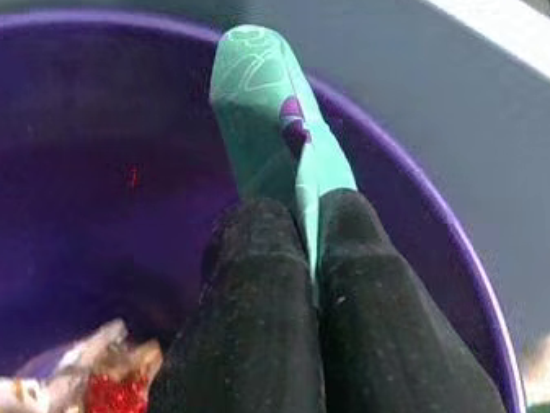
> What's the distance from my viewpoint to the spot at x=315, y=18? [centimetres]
25.1
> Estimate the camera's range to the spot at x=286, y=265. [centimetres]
7.2
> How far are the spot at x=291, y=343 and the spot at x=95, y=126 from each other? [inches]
9.8
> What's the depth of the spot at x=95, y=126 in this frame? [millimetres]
292
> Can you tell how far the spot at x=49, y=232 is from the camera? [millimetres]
355
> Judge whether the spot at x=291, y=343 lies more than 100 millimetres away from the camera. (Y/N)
N
